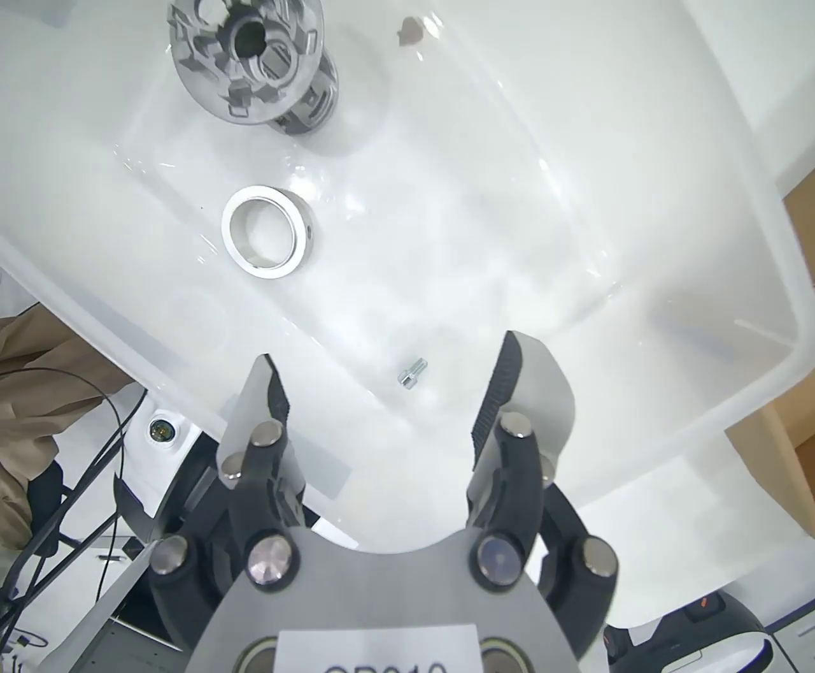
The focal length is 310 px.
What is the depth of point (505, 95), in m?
0.147
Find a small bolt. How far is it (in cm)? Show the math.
Position in the image: (412, 371)
Edges: (402, 385), (426, 360)
Size in pixels = √((426 − 402)² + (385 − 360)²) = 35 px
Real size ≈ 2.4 cm
Distance = focal length × real size / size in pixels = 310 × 2.4 / 35 = 21.3 cm
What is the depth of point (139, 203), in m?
0.174
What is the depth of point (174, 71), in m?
0.151
